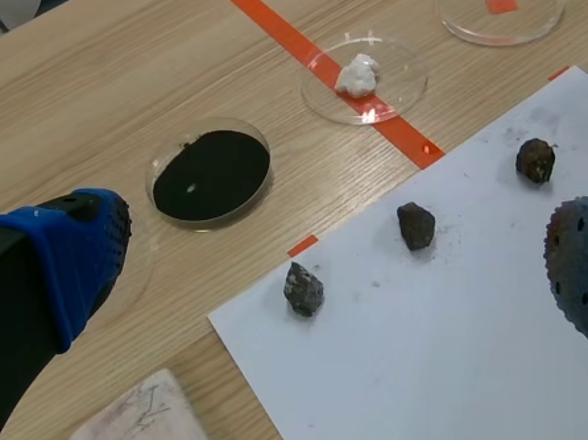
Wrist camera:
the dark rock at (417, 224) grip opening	19 millimeters.
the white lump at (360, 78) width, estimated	27 millimeters.
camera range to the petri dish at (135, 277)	324 millimeters.
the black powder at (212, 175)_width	80 millimeters.
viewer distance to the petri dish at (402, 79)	377 millimeters.
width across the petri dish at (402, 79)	92 millimeters.
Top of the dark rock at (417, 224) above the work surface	20 millimeters.
